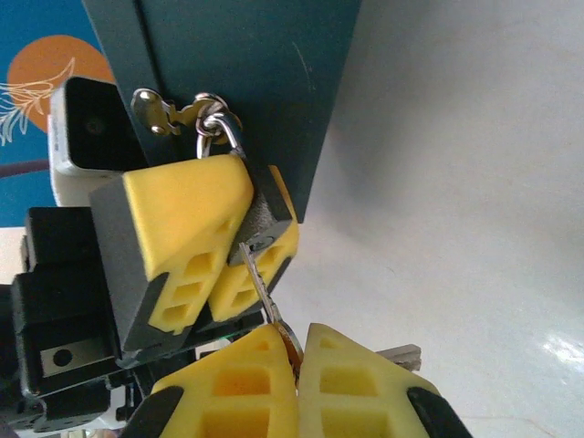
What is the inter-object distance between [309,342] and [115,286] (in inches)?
2.80

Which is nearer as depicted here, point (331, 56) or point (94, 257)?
point (331, 56)

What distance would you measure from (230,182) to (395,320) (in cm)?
12.2

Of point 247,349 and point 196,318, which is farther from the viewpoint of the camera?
point 196,318

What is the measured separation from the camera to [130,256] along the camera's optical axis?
4.15 inches

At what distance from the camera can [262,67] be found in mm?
108

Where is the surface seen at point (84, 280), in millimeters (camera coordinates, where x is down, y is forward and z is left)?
(24, 138, 80)

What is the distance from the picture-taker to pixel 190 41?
104 millimetres

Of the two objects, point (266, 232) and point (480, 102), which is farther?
point (480, 102)

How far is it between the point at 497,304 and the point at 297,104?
0.10 meters

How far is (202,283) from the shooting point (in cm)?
11.7

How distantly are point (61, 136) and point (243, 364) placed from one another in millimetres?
137

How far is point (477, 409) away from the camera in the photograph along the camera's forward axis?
0.14 metres

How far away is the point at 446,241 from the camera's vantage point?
5.75 inches

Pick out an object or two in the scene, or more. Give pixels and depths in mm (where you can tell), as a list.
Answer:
- key (259, 280)
- swirl-painted tin box (245, 64): 108 mm
- dark padlock (270, 222): 105 mm

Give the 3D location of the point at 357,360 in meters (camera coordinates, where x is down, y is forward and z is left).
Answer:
(0.029, 0.074, -0.014)

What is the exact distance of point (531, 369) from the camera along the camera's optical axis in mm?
114

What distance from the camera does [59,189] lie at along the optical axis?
163mm
